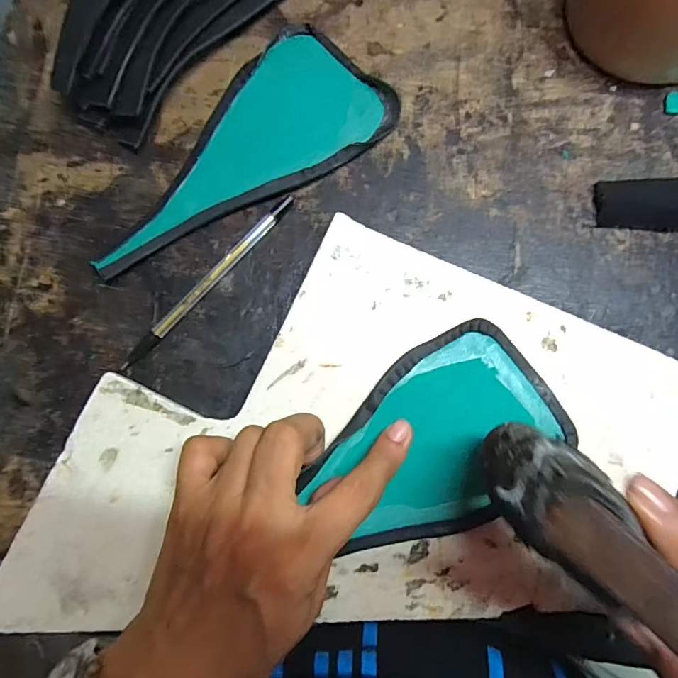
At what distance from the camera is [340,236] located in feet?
0.795

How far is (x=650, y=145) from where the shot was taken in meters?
0.268

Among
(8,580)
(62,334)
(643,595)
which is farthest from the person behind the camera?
(62,334)

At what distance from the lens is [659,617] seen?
0.355 ft

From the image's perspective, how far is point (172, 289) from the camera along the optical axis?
0.870ft

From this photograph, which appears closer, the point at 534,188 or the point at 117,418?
the point at 117,418

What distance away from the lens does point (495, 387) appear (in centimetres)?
22.3

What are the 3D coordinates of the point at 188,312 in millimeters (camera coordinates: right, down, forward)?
(-92, -16, 260)

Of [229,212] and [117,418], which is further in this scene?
[229,212]

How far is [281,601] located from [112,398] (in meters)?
0.138

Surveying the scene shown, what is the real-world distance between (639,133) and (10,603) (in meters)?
0.447

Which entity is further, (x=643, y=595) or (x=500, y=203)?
(x=500, y=203)

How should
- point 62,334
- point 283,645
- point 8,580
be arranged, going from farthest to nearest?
point 62,334
point 8,580
point 283,645

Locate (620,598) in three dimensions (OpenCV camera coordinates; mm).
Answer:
(75, 70, 114)

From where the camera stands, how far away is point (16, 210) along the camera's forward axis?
0.909 ft

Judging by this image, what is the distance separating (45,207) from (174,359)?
5.25 inches

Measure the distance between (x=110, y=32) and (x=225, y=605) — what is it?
1.043 ft

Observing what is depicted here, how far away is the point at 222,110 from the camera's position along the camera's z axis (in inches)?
10.61

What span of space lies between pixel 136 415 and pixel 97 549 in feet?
0.226

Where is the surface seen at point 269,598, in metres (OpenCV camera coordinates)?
(-0.028, 0.103, 0.170)

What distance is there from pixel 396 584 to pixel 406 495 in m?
0.043

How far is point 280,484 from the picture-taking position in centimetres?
18.1

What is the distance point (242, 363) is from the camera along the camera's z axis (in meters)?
0.255
